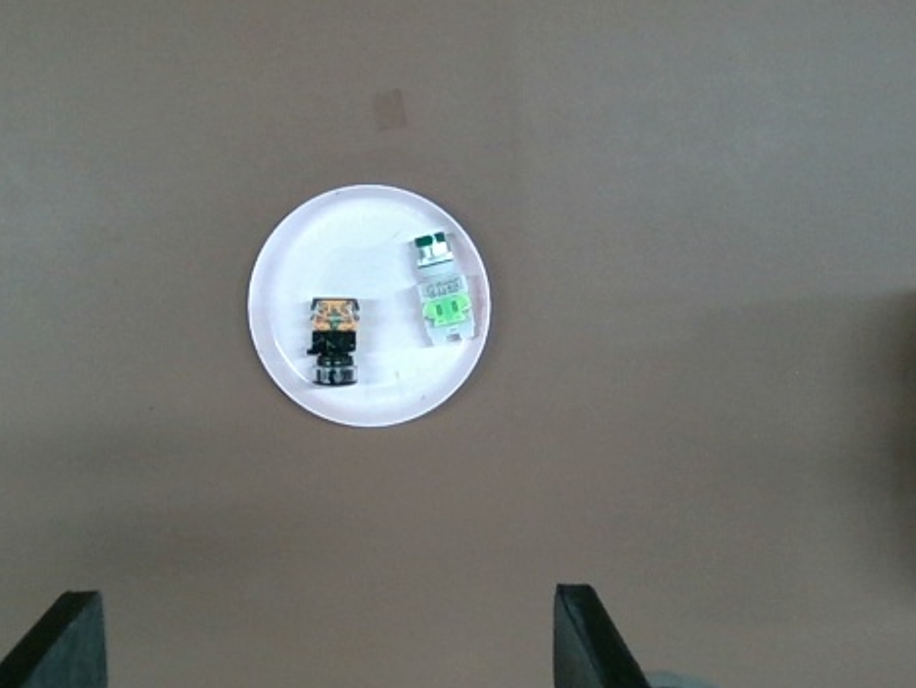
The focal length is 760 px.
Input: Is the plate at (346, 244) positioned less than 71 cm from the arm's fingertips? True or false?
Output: True
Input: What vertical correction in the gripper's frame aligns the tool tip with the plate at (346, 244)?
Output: 8.0 cm up
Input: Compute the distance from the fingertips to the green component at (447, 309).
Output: Approx. 41.2 cm
